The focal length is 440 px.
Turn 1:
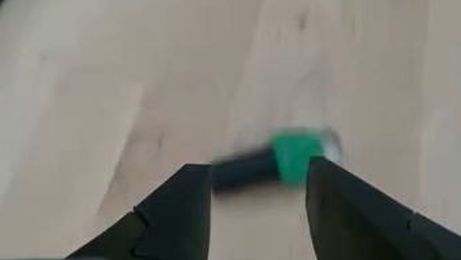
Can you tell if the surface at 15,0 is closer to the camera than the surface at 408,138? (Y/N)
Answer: N
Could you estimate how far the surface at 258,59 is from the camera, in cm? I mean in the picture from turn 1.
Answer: 24.0 centimetres, roughly.
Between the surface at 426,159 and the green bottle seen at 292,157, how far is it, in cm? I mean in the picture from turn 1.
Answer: 6.8 centimetres
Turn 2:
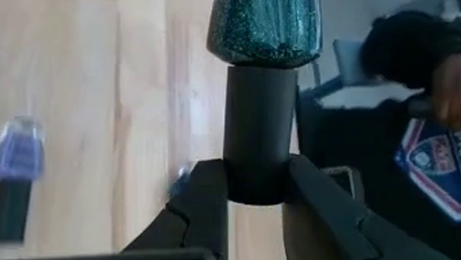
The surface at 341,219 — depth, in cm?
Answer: Maybe 7.3 centimetres.
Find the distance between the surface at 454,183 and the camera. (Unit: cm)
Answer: Looks like 62.1 centimetres.
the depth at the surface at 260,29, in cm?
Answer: It's 9.1 centimetres away.
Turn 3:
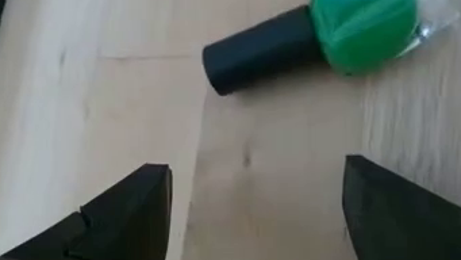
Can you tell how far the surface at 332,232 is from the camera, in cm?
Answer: Roughly 10.6 centimetres.
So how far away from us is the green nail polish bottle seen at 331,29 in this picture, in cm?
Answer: 10.0 centimetres, roughly.
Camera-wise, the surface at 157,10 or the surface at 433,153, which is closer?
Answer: It looks like the surface at 433,153 is nearer.
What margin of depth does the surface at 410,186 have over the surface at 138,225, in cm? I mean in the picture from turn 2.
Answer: 36.8 centimetres farther.
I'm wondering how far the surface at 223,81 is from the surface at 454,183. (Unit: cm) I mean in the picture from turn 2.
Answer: 41.1 centimetres
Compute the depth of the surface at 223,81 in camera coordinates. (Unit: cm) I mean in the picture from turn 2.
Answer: The depth is 38.6 centimetres.
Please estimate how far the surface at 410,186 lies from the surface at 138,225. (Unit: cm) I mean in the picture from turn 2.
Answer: The distance is about 48.6 centimetres.
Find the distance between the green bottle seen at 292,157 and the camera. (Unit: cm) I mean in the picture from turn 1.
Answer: About 19.9 centimetres from the camera.
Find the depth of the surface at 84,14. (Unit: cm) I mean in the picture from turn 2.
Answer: It's roughly 28.2 centimetres from the lens.
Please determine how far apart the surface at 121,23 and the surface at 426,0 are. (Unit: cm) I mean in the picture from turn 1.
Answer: Best guess: 18.2 centimetres.
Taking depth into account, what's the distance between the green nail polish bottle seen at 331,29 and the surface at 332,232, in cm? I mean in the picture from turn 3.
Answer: 4.7 centimetres or so.
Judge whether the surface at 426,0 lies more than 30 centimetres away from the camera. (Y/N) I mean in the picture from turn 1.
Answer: N
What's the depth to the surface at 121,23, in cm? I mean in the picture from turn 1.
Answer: 25.3 centimetres or so.
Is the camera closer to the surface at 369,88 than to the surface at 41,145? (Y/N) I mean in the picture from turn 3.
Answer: Y
